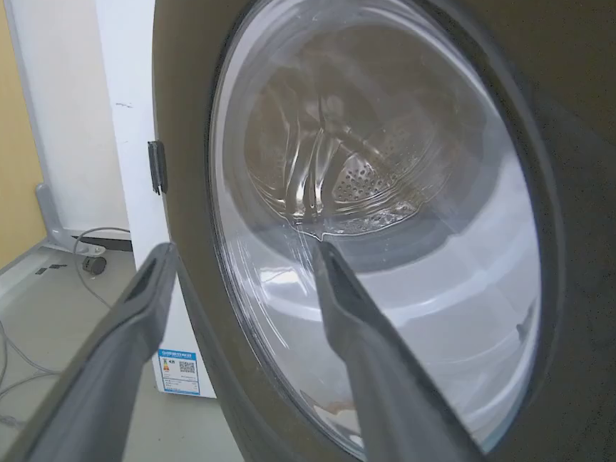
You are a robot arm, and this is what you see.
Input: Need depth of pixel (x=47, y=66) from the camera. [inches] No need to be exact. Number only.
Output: 32
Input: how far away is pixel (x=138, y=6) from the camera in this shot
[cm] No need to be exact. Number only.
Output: 34
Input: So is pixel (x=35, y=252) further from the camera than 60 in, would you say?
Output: no
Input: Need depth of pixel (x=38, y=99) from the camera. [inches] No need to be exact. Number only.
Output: 33
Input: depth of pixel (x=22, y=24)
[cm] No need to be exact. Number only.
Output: 77
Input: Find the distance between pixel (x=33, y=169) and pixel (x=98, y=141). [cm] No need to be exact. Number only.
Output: 21
